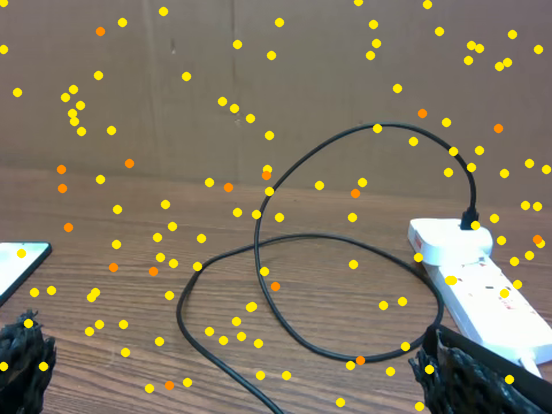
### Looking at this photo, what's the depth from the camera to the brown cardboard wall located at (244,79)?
57.0 cm.

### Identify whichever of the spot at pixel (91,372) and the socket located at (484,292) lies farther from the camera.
The socket located at (484,292).

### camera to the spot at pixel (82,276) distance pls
40.8 cm.

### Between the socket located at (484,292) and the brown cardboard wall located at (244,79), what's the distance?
42.0 cm.

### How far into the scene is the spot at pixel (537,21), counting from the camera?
48.4 cm.

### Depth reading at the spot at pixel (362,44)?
52.4 cm.

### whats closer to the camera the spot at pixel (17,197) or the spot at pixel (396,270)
The spot at pixel (396,270).

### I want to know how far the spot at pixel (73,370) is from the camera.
29.3 cm.

